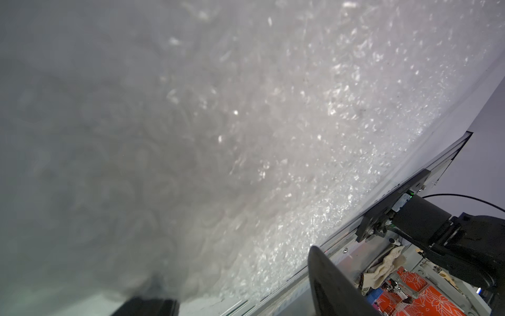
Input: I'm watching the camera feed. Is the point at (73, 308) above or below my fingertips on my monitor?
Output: below
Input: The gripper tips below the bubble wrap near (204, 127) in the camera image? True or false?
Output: true
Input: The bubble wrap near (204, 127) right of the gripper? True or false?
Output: false
